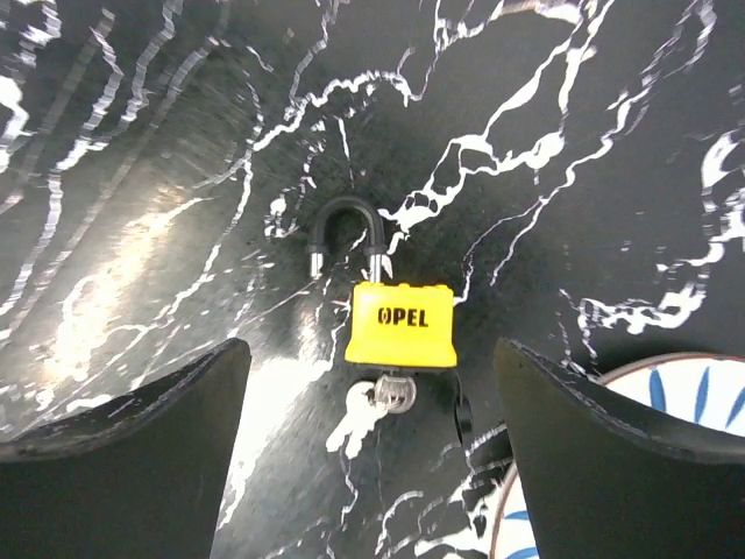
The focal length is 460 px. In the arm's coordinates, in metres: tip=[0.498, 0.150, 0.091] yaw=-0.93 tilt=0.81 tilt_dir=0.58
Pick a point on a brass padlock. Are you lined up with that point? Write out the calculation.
Brass padlock: at (402, 323)
Going straight down, the gripper lands at: (366, 321)
Error right in the picture ≈ 0.016 m
Error up in the picture ≈ -0.001 m
Picture right, in the arm's axes = (cos(yaw), sin(yaw)) = (cos(-0.93), sin(-0.93)) = (0.598, -0.802)
Picture up, in the arm's axes = (-sin(yaw), cos(yaw)) = (0.802, 0.598)
Move = error right * picture right + error up * picture up = 0.016 * (0.598, -0.802) + (-0.001) * (0.802, 0.598) = (0.009, -0.013) m
Target = tip + move = (0.498, 0.150) + (0.009, -0.013) = (0.507, 0.137) m
Length of the move = sqrt(0.009^2 + (-0.013)^2) = 0.016 m
Lined up (within 0.02 m)? 0.016 < 0.02, so yes
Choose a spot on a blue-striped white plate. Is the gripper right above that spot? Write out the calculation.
Blue-striped white plate: at (694, 387)
Going straight down, the gripper lands at: (366, 321)
Error right in the picture ≈ 0.164 m
Error up in the picture ≈ -0.038 m
Picture right, in the arm's axes = (cos(yaw), sin(yaw)) = (cos(-0.93), sin(-0.93)) = (0.598, -0.802)
Picture up, in the arm's axes = (-sin(yaw), cos(yaw)) = (0.802, 0.598)
Move = error right * picture right + error up * picture up = 0.164 * (0.598, -0.802) + (-0.038) * (0.802, 0.598) = (0.068, -0.154) m
Target = tip + move = (0.498, 0.150) + (0.068, -0.154) = (0.566, -0.004) m
Length of the move = sqrt(0.068^2 + (-0.154)^2) = 0.168 m
Lined up (within 0.02 m)? 0.168 >= 0.02, so no
